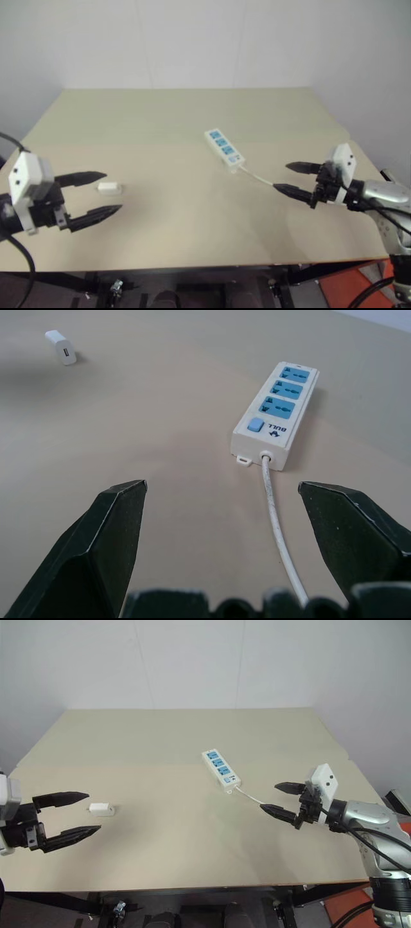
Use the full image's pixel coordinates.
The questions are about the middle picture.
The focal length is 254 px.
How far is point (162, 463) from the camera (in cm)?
28.5
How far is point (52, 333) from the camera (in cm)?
40.2
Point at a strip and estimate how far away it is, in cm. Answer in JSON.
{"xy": [277, 416], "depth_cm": 26.5}
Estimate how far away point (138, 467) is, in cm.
28.1
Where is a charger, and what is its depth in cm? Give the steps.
Location: (62, 346)
Endpoints: (52, 330), (72, 364)
Span in the image = sqrt((72 - 52)**2 + (364 - 330)**2) = 39 px
True span ~ 6.2 cm
Depth = focal length * true span / span in the image = 254 * 6.2 / 39 = 40.4 cm
